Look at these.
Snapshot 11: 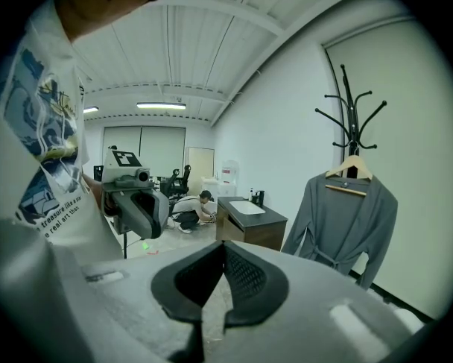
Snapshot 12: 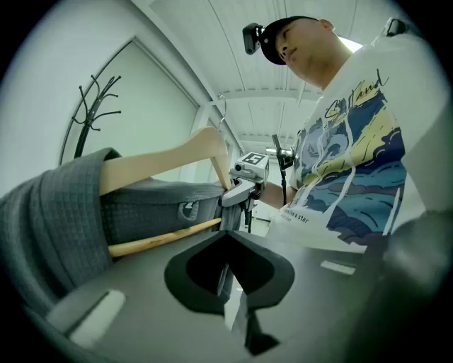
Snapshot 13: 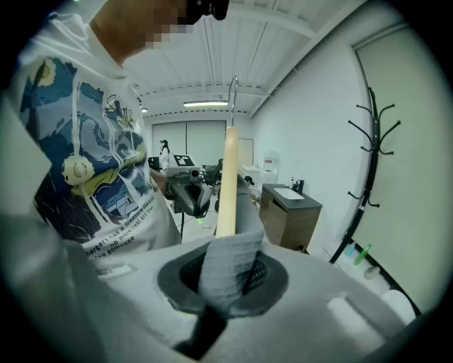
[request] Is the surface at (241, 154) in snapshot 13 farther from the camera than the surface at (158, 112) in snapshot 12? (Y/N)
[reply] Y
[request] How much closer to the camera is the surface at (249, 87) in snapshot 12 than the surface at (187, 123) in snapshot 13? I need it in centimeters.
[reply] 292.7
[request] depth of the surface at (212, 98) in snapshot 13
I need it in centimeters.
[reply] 291.9
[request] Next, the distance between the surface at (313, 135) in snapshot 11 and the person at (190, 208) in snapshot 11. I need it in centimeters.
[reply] 175.9
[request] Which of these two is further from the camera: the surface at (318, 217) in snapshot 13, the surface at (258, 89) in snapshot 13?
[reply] surface at (258, 89) in snapshot 13
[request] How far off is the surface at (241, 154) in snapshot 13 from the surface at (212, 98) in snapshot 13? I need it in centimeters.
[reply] 225.6
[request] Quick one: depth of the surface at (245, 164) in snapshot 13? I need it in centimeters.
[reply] 425.0
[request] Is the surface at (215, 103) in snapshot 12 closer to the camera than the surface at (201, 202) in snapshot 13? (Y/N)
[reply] N
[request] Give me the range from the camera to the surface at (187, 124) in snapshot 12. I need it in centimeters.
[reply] 157.3
